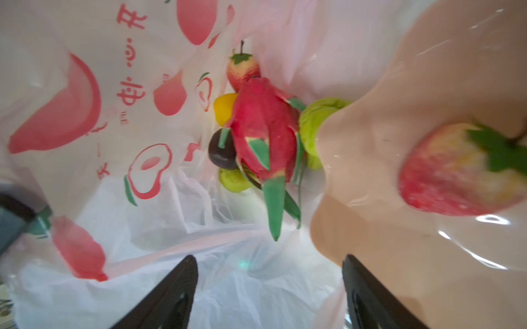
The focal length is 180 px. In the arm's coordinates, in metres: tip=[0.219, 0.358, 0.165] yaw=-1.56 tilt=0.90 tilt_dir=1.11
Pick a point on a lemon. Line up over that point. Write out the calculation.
Lemon: pixel (224, 110)
Going straight down, the gripper lands at: (371, 200)
Offset right in the image ≈ -0.217 m
Offset up in the image ≈ 0.106 m
Image right, in the arm's axes = (cos(yaw), sin(yaw)) = (cos(-1.56), sin(-1.56)) = (0.011, -1.000)
Image up, in the arm's axes = (-sin(yaw), cos(yaw)) = (1.000, 0.011)
Move = offset right * image right + offset up * image up = -0.217 * (0.011, -1.000) + 0.106 * (1.000, 0.011) = (0.104, 0.218) m
Target = tip + move = (0.219, 0.358) + (0.104, 0.218) = (0.323, 0.576) m
Length of the move = sqrt(0.104^2 + 0.218^2) = 0.242 m
Lined up to begin with (within 0.02 m)? 0.242 >= 0.02, so no
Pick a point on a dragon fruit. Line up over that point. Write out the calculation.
Dragon fruit: pixel (265, 128)
Going straight down, the gripper lands at: (371, 200)
Offset right in the image ≈ -0.090 m
Offset up in the image ≈ 0.071 m
Image right, in the arm's axes = (cos(yaw), sin(yaw)) = (cos(-1.56), sin(-1.56)) = (0.011, -1.000)
Image up, in the arm's axes = (-sin(yaw), cos(yaw)) = (1.000, 0.011)
Move = offset right * image right + offset up * image up = -0.090 * (0.011, -1.000) + 0.071 * (1.000, 0.011) = (0.070, 0.091) m
Target = tip + move = (0.219, 0.358) + (0.070, 0.091) = (0.289, 0.449) m
Length of the move = sqrt(0.070^2 + 0.091^2) = 0.115 m
Lined up to begin with (within 0.02 m)? 0.115 >= 0.02, so no
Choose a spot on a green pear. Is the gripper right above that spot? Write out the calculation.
Green pear: pixel (312, 122)
Going straight down, the gripper lands at: (371, 200)
Offset right in the image ≈ -0.042 m
Offset up in the image ≈ 0.076 m
Image right, in the arm's axes = (cos(yaw), sin(yaw)) = (cos(-1.56), sin(-1.56)) = (0.011, -1.000)
Image up, in the arm's axes = (-sin(yaw), cos(yaw)) = (1.000, 0.011)
Move = offset right * image right + offset up * image up = -0.042 * (0.011, -1.000) + 0.076 * (1.000, 0.011) = (0.076, 0.043) m
Target = tip + move = (0.219, 0.358) + (0.076, 0.043) = (0.295, 0.401) m
Length of the move = sqrt(0.076^2 + 0.043^2) = 0.087 m
Lined up (within 0.02 m)? 0.087 >= 0.02, so no
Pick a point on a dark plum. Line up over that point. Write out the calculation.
Dark plum: pixel (221, 155)
Going straight down, the gripper lands at: (371, 200)
Offset right in the image ≈ -0.184 m
Offset up in the image ≈ 0.039 m
Image right, in the arm's axes = (cos(yaw), sin(yaw)) = (cos(-1.56), sin(-1.56)) = (0.011, -1.000)
Image up, in the arm's axes = (-sin(yaw), cos(yaw)) = (1.000, 0.011)
Move = offset right * image right + offset up * image up = -0.184 * (0.011, -1.000) + 0.039 * (1.000, 0.011) = (0.037, 0.184) m
Target = tip + move = (0.219, 0.358) + (0.037, 0.184) = (0.256, 0.542) m
Length of the move = sqrt(0.037^2 + 0.184^2) = 0.188 m
Lined up to begin with (within 0.02 m)? 0.188 >= 0.02, so no
